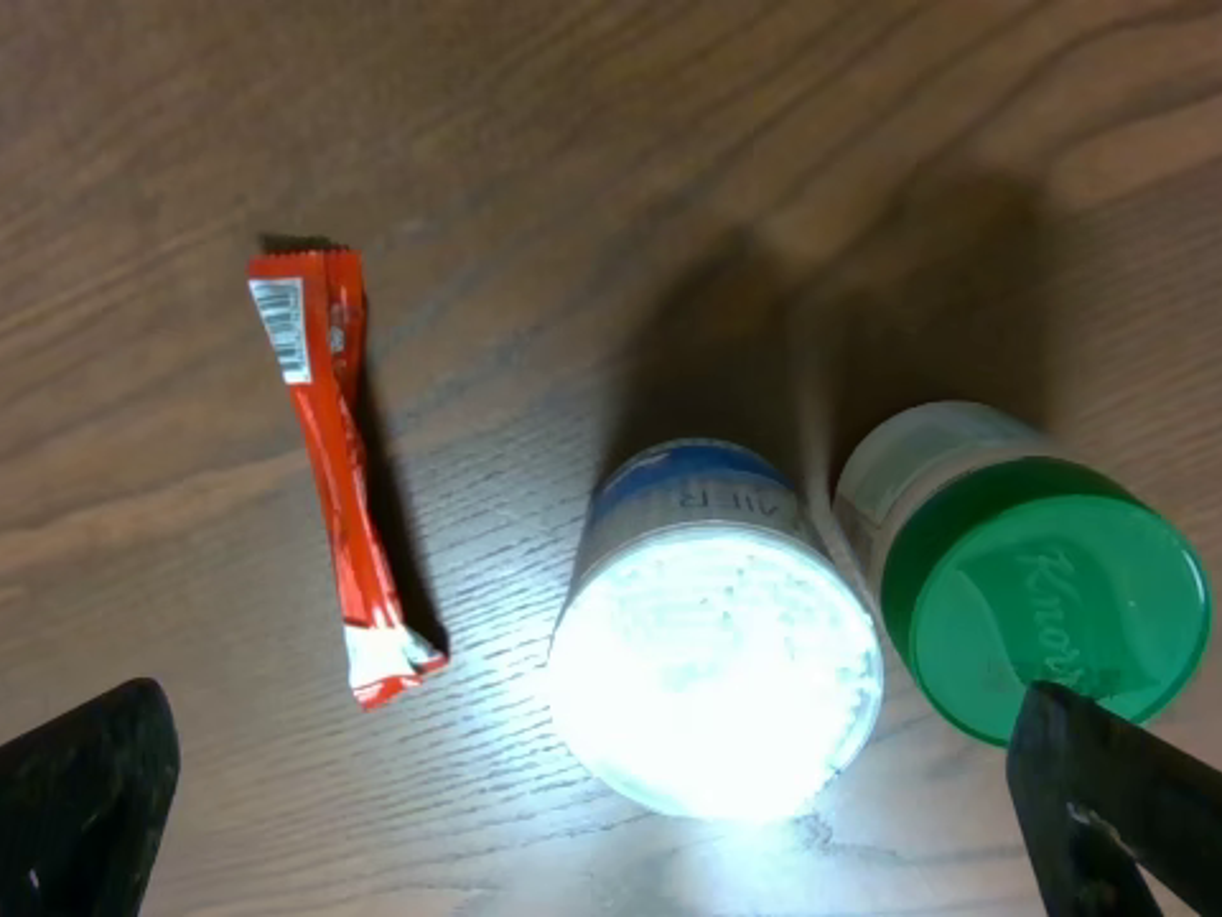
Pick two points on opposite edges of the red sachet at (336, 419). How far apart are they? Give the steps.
True span ≈ 14.9 cm
Edges: (300, 253), (396, 693)
Apparent span = √((396 - 300)² + (693 - 253)²) = 450 px
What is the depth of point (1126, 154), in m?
0.23
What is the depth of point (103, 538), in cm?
29.3
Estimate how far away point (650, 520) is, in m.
0.20
